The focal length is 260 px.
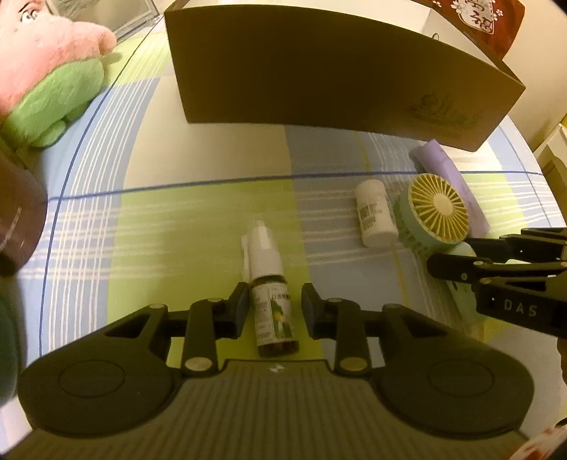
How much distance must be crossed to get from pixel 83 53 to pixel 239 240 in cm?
26.7

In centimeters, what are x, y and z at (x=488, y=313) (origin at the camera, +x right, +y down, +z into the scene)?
(11.9, 5.0, 10.7)

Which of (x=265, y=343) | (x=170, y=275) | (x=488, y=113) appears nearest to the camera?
(x=265, y=343)

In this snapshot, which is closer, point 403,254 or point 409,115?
point 403,254

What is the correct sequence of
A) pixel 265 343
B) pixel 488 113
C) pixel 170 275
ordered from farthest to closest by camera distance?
pixel 488 113, pixel 170 275, pixel 265 343

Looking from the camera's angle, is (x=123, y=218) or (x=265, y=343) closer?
(x=265, y=343)

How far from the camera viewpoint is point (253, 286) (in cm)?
14.8

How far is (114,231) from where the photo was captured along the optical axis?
182 mm

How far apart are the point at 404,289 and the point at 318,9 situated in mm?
209

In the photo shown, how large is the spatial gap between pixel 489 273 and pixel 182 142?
0.855ft

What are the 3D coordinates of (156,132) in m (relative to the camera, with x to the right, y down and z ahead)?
(-0.116, -0.089, 0.228)

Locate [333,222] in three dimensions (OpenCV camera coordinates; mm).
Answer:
(44, -2, 199)

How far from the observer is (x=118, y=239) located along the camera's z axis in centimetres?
17.9

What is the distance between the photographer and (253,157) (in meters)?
0.221

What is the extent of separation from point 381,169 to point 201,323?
0.676 ft

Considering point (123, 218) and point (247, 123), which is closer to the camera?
point (123, 218)

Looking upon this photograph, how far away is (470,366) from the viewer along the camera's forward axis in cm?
4.8

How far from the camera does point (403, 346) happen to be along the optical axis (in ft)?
0.208

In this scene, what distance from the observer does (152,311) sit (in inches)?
3.41

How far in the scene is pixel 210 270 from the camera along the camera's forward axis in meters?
0.176

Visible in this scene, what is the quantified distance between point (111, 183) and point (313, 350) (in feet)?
0.693

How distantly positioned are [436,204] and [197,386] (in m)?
0.194

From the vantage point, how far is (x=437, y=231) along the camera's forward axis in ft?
0.540
